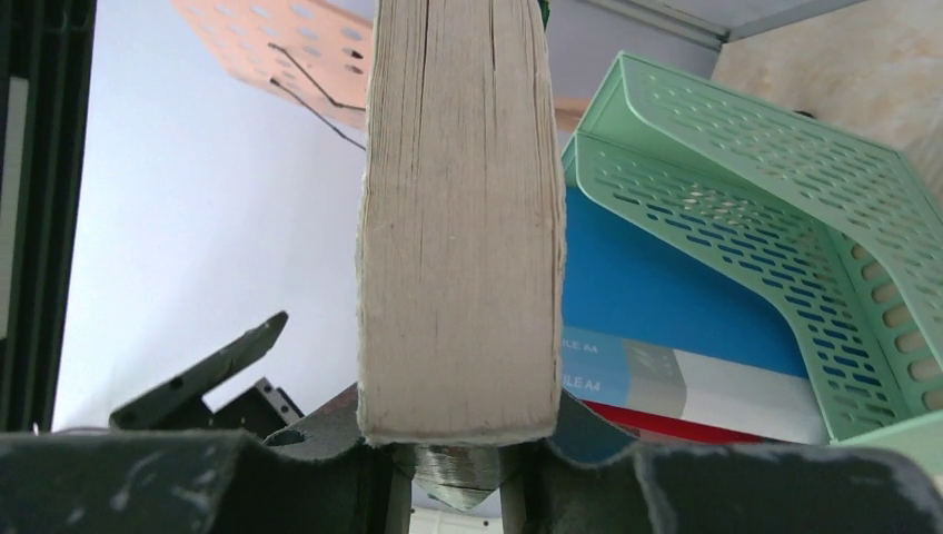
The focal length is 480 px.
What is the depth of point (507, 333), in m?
0.066
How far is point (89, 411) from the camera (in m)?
0.889
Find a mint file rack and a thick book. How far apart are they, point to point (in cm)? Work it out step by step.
Mint file rack: pixel (806, 230), depth ≈ 45.5 cm
Thick book: pixel (459, 255), depth ≈ 6.8 cm
Gap in the image plane ≈ 32.4 cm
Depth gap = 45.5 − 6.8 = 38.7 cm
Straight-line distance = √(gap in the image plane² + depth gap²) = √(32.4² + 38.7²) = 50.5 cm
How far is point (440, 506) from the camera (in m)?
0.648
